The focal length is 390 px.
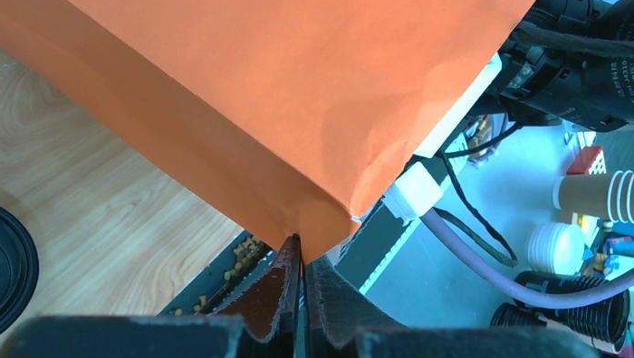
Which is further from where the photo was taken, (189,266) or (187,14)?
(189,266)

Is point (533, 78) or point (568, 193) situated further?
point (568, 193)

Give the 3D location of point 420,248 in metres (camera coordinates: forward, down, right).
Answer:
(0.506, 0.090, 0.133)

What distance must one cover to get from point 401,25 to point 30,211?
0.263 metres

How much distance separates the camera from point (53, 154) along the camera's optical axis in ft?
0.852

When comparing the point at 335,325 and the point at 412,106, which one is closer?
the point at 335,325

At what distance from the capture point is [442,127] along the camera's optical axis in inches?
5.79

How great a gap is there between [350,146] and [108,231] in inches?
9.56

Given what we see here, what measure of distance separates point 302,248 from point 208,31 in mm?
72

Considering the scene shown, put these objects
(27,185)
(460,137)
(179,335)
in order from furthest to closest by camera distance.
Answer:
(460,137), (27,185), (179,335)

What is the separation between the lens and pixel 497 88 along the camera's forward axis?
0.679 ft

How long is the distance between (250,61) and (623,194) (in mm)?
752

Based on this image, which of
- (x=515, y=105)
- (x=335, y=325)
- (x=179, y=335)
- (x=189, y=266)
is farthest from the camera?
(x=189, y=266)

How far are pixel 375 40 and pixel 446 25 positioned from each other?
0.073ft

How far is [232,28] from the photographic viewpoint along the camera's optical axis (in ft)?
0.372

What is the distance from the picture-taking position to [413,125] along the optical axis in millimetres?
114

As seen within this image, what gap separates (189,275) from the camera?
321 millimetres

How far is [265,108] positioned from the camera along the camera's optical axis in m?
0.110

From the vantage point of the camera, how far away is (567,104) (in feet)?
0.659

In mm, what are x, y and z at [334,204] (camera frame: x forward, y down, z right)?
(108, 7, 5)

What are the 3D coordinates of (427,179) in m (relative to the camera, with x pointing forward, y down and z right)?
(0.166, 0.000, 0.046)

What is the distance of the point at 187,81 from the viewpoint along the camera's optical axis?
11.0 centimetres

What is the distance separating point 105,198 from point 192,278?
0.314 ft
